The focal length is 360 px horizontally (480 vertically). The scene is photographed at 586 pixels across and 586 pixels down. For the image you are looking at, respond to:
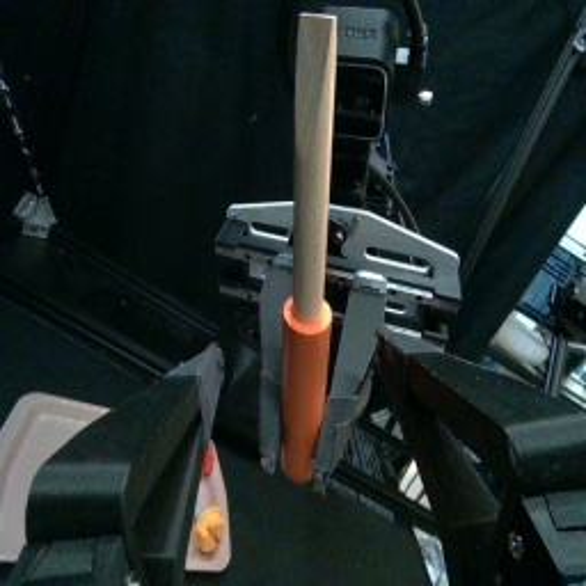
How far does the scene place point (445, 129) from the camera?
0.729m

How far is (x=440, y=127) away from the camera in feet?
2.390

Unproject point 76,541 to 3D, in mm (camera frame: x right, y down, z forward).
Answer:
(-42, 36, 69)

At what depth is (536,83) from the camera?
0.702 m

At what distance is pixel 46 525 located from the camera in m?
0.068

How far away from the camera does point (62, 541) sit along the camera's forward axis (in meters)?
0.069

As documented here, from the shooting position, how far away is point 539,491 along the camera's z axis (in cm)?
7.1

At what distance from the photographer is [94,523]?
0.069 m

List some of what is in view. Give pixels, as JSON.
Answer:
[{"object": "screwdriver", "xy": [305, 344]}]

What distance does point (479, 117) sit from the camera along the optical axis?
2.366 feet

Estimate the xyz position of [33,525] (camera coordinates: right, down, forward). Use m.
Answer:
(-0.050, 0.033, 0.068)
